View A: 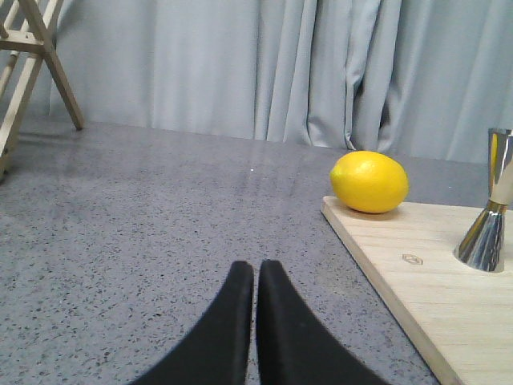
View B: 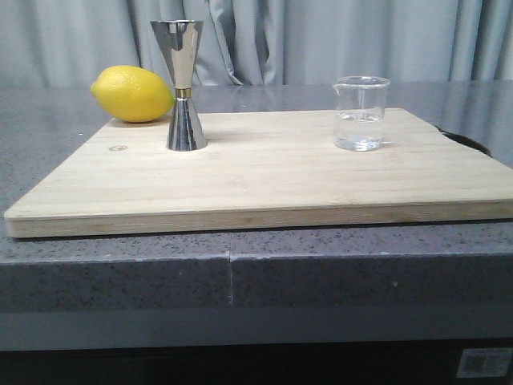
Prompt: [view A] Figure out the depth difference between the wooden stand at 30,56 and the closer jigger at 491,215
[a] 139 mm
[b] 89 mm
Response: a

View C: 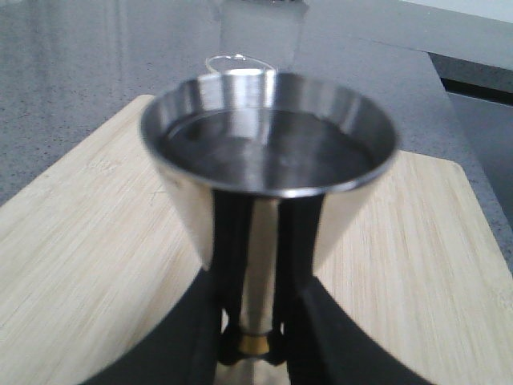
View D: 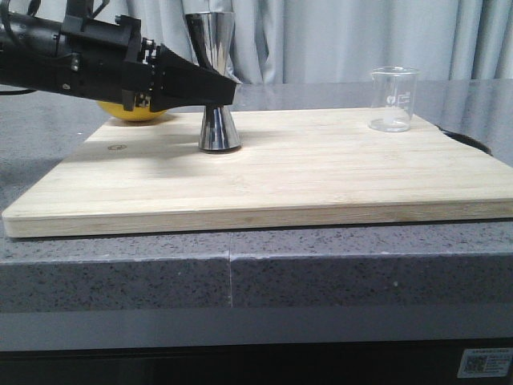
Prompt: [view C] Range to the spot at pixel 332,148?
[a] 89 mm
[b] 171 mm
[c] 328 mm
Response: a

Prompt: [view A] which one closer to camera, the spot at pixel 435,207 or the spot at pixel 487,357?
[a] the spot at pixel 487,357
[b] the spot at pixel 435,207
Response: a

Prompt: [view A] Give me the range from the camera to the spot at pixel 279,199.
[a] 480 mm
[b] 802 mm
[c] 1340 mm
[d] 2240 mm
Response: a

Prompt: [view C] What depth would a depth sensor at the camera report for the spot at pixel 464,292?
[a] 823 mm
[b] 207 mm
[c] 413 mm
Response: b

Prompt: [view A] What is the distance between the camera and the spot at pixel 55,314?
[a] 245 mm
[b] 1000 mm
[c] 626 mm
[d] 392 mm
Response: a

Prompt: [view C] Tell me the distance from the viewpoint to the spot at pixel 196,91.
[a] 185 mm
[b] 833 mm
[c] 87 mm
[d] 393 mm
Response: c

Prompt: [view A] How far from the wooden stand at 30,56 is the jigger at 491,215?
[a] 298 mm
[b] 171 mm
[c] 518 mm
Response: c

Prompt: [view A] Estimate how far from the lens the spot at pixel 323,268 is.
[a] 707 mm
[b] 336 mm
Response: b

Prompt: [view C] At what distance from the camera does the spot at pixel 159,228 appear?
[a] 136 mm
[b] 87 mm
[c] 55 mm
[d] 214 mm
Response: d

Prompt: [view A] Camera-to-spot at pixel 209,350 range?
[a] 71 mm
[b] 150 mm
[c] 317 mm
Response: a

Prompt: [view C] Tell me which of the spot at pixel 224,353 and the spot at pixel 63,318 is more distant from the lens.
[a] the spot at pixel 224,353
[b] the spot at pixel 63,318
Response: b

